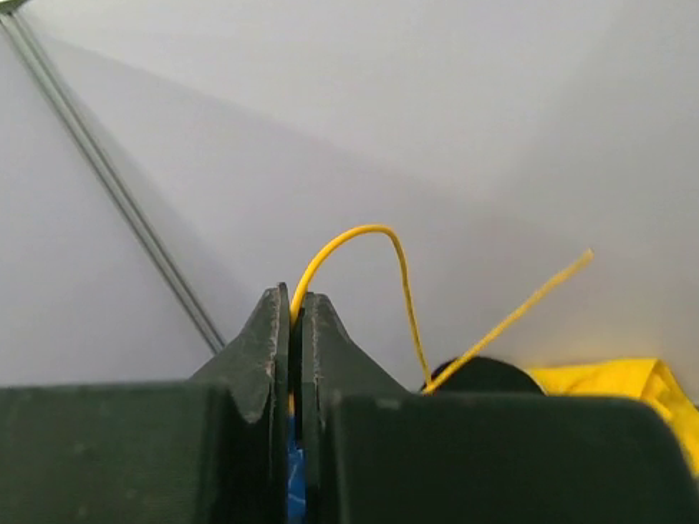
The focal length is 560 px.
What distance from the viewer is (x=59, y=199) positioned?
932 mm

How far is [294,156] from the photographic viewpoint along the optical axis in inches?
33.57

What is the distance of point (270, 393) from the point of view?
3.12 inches

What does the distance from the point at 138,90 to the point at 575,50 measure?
2.143ft

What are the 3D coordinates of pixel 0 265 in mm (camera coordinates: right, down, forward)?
(-544, 6, 835)

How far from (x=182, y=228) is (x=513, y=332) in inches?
24.01

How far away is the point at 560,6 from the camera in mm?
611

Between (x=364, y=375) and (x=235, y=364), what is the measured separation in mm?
21

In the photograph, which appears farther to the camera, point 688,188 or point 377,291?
point 377,291

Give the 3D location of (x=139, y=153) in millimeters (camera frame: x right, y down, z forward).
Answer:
(-374, -192, 966)

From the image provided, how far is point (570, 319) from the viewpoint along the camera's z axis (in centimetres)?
84.5

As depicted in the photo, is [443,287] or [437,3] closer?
[437,3]

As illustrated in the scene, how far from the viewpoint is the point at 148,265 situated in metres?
1.069

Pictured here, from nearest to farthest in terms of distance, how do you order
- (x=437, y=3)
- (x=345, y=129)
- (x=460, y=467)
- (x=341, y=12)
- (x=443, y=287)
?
(x=460, y=467) → (x=437, y=3) → (x=341, y=12) → (x=345, y=129) → (x=443, y=287)

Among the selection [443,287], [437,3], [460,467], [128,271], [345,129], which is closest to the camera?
[460,467]

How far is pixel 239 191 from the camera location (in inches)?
36.75

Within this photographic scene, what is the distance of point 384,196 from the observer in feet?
2.743

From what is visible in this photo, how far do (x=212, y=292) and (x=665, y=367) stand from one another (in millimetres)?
779

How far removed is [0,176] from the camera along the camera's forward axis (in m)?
0.852

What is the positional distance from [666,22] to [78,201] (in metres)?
0.903

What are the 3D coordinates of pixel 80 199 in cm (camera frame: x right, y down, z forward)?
(-48.1, -11.1, 96.6)

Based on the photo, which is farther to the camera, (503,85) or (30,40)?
(30,40)

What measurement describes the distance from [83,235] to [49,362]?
0.744 ft
